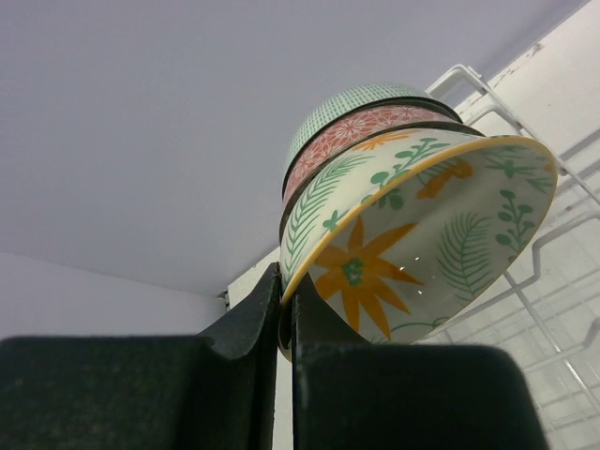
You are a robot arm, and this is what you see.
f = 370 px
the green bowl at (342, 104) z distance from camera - 177 mm.
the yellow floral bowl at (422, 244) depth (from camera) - 191 mm.
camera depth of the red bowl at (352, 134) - 151 mm.
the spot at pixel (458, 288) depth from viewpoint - 188 mm.
